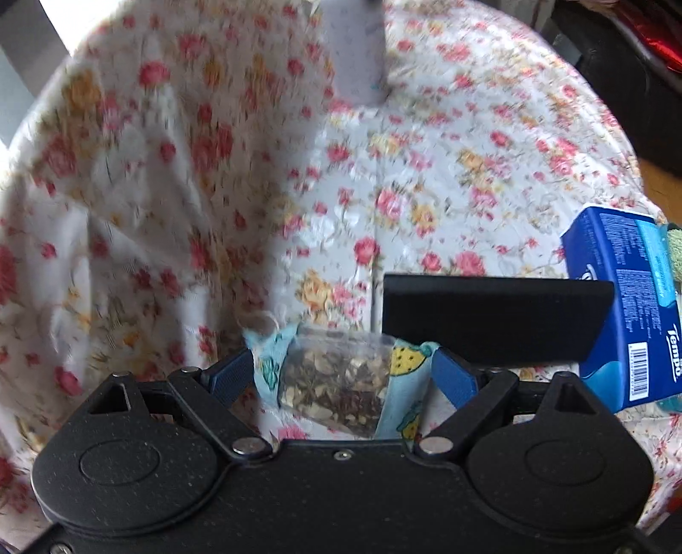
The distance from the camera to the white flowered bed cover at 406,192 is 269 mm.
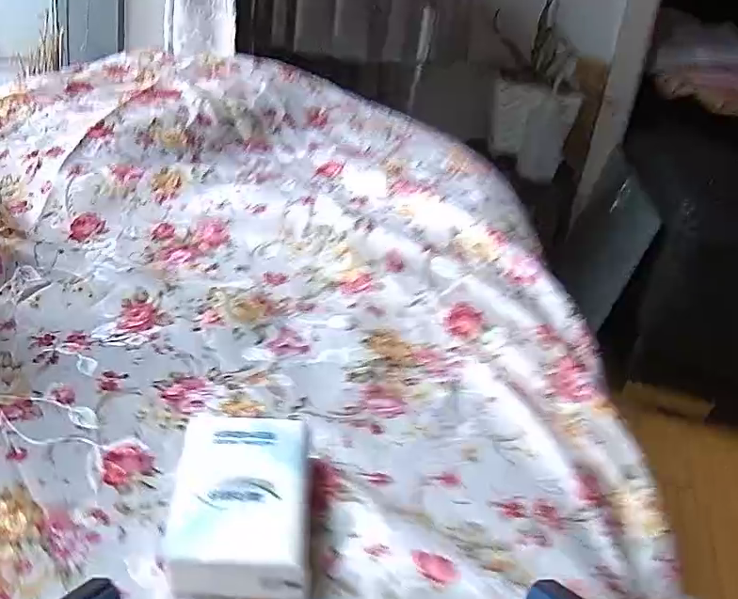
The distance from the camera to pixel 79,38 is 1197 mm.
